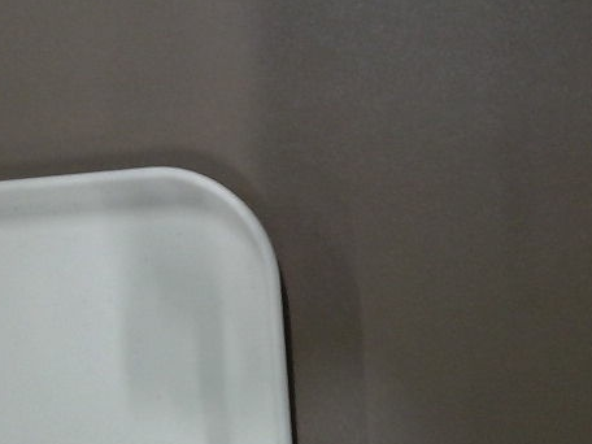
Query: From where this photo was taken, how far away is pixel [83, 16] in inches?
Result: It's roughly 8 in from the lens.
Query: how far between pixel [11, 356] and pixel [331, 292]
Answer in inches.
Result: 4 in
Query: Is pixel [477, 381] more in the foreground than pixel [11, 356]? (yes/no)
Result: Yes
Query: Camera distance of pixel [203, 156] in inches?
Result: Maybe 7 in.
Query: please estimate depth for pixel [331, 292]
Answer in inches.
Result: Around 7 in.
